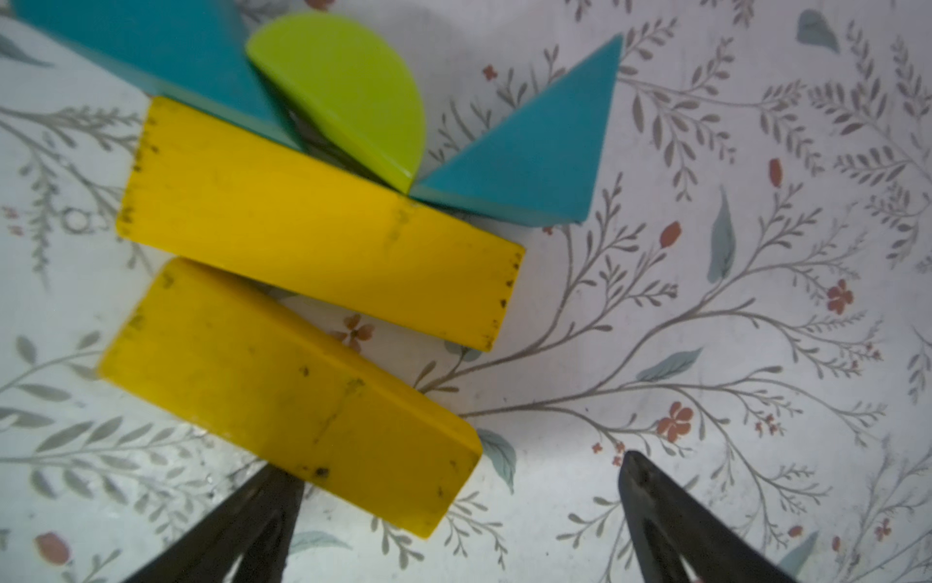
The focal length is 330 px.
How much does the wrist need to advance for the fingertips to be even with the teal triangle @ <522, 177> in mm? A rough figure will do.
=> 12 millimeters
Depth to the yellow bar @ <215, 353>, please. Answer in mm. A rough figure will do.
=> 75 millimeters
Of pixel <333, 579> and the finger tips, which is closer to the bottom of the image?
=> pixel <333, 579>
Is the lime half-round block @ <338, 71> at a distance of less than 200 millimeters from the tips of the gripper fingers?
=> yep
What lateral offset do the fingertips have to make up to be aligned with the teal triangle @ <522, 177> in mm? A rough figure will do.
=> right 13 millimeters
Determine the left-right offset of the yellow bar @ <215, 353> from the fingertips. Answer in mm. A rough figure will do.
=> left 57 millimeters
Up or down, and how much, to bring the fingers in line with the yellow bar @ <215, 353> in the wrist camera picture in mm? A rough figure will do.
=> up 42 millimeters
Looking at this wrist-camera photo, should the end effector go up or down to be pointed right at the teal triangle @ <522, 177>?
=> up
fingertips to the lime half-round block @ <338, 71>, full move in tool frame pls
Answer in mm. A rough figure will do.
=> left 24 millimeters, up 94 millimeters and forward 9 millimeters
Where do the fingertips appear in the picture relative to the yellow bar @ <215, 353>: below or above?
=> below
